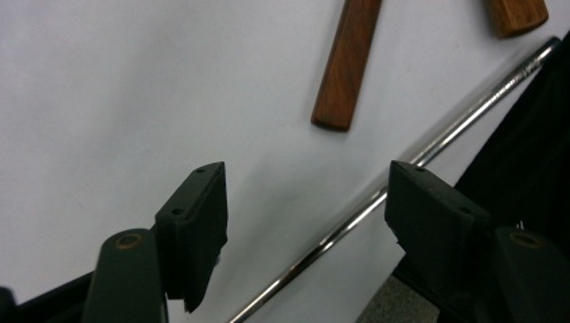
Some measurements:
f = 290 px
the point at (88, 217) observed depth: 12.8 cm.
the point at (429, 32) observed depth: 12.5 cm.
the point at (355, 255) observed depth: 12.8 cm.
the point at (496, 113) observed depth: 12.6 cm.
